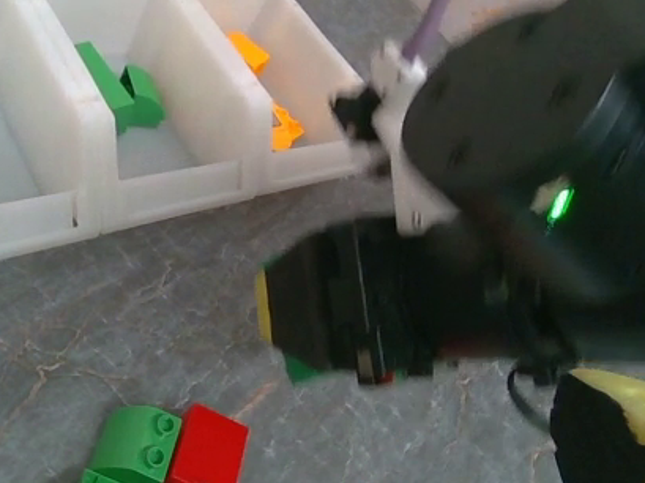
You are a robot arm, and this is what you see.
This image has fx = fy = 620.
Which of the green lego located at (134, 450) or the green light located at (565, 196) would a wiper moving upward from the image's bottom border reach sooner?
The green lego
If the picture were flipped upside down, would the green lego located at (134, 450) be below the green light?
No
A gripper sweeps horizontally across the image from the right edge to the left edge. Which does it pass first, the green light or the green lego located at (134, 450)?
The green light
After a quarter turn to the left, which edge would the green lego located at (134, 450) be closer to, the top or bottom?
Bottom
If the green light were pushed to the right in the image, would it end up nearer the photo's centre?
No
